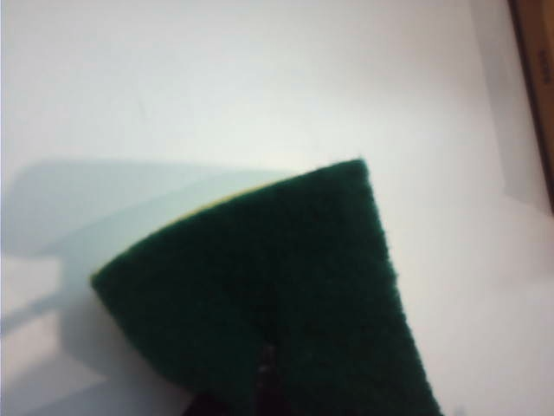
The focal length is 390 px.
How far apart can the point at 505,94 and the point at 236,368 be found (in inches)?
6.44

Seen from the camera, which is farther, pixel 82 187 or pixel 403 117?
pixel 403 117

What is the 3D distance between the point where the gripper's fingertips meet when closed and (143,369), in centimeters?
2.6

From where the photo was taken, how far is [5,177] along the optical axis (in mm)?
92

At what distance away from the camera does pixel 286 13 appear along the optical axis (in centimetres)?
13.2

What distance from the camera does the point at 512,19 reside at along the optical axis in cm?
18.5

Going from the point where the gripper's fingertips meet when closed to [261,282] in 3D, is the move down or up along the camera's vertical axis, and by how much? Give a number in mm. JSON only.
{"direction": "up", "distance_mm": 21}

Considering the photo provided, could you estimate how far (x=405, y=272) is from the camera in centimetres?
13.7

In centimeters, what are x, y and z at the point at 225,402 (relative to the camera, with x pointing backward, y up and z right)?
(-7.9, -3.9, -1.2)

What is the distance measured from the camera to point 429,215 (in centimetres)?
14.6

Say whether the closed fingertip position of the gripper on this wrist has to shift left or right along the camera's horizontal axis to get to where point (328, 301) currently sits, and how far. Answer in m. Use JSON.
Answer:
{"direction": "right", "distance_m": 0.019}

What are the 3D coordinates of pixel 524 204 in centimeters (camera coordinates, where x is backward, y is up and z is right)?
(-16.9, 0.2, 10.3)

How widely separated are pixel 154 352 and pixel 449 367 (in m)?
0.10

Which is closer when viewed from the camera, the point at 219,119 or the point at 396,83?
the point at 219,119

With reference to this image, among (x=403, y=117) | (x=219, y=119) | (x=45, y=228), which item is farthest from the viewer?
(x=403, y=117)

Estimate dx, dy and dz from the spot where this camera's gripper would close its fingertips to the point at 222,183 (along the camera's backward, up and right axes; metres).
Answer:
(-0.019, 0.045, -0.009)

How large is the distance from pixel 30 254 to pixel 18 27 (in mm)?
56

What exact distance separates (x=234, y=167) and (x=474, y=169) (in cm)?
10.2

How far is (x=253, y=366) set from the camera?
87mm

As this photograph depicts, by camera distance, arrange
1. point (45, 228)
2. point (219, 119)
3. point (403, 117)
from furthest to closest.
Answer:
point (403, 117) → point (219, 119) → point (45, 228)

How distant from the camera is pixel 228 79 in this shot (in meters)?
0.12

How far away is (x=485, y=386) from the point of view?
145 mm

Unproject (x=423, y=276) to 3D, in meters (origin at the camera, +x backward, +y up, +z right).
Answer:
(-0.141, -0.024, 0.050)

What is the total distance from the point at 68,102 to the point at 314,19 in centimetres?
8.4

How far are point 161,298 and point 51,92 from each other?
0.06m

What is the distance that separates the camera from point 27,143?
0.10m

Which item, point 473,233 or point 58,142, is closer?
point 58,142
